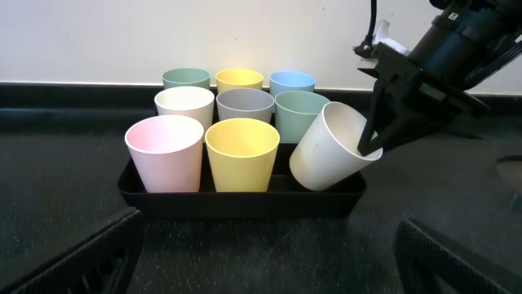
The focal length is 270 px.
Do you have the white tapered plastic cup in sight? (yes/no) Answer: Yes
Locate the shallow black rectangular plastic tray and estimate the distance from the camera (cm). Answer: <245, 202>, 27 centimeters
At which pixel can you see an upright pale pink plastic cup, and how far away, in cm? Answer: <164, 155>, 24 centimeters
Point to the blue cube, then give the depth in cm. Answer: This image doesn't seem to have a blue cube in it.
